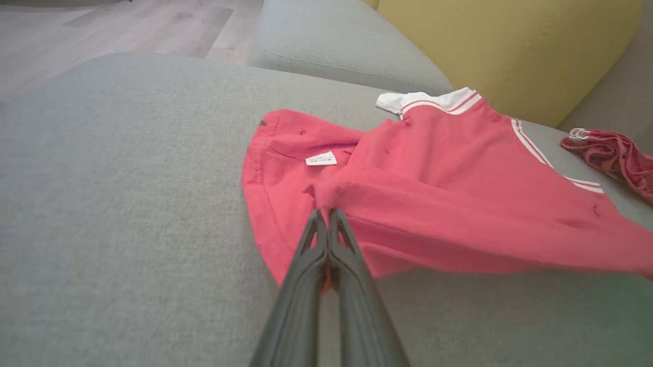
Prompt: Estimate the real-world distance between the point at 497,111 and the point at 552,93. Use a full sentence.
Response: From the point at 497,111 to the point at 552,93 it is 13.8 centimeters.

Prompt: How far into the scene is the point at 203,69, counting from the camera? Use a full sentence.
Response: The photo places the point at 203,69 at a depth of 34.4 centimeters.

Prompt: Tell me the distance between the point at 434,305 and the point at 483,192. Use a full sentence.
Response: The vector from the point at 434,305 to the point at 483,192 has a length of 12.9 centimeters.

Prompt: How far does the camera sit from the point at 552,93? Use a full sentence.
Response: In camera coordinates, the point at 552,93 has a depth of 62.5 centimeters.

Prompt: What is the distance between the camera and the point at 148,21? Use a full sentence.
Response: The point at 148,21 lies at roughly 139.8 centimeters from the camera.

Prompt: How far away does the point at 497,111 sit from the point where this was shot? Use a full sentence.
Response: The estimated depth of the point at 497,111 from the camera is 66.6 centimeters.

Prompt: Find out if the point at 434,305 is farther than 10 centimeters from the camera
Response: Yes.

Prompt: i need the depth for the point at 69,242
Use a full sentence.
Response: The camera is separated from the point at 69,242 by 15.1 centimeters.

